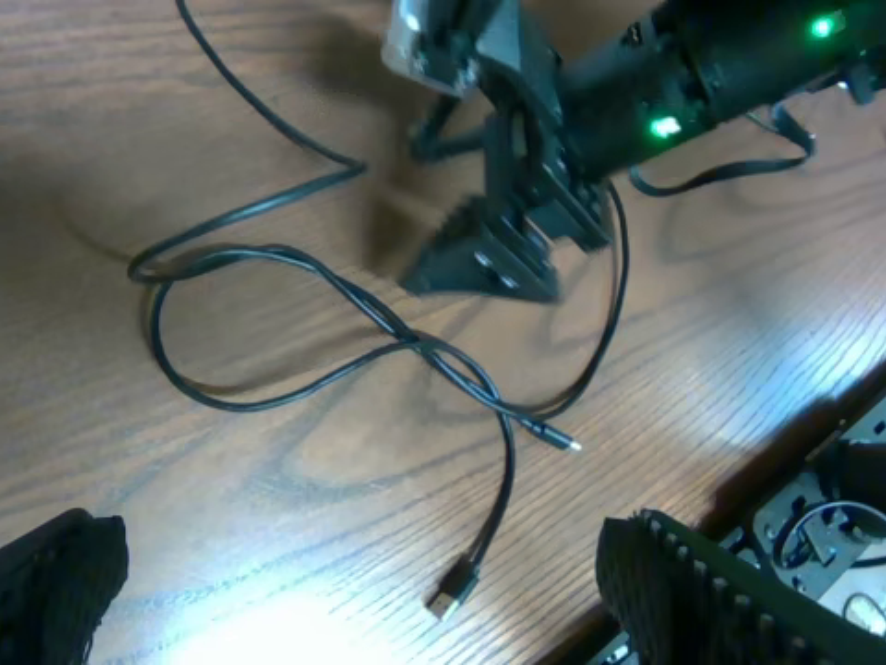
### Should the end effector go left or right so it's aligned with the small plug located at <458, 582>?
right

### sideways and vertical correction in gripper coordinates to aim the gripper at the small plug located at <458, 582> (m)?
right: 0.051 meters; down: 0.198 meters

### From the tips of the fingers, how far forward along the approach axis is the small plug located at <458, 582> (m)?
0.166 meters

